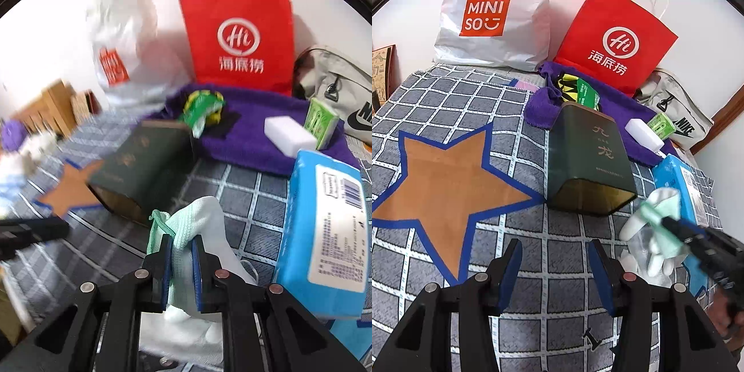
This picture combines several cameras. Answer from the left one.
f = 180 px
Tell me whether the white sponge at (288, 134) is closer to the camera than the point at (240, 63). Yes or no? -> yes
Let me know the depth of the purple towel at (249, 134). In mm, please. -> 269
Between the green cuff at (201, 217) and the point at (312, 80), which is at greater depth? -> point at (312, 80)
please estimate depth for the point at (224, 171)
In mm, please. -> 228
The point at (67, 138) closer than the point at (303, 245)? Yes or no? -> no
